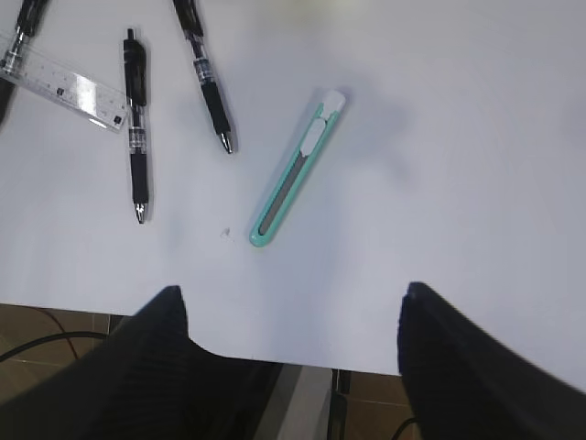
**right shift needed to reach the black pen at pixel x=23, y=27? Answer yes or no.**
No

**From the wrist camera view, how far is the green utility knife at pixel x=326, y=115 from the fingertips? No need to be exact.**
About 9 in

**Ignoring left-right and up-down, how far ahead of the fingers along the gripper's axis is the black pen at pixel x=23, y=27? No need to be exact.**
About 11 in

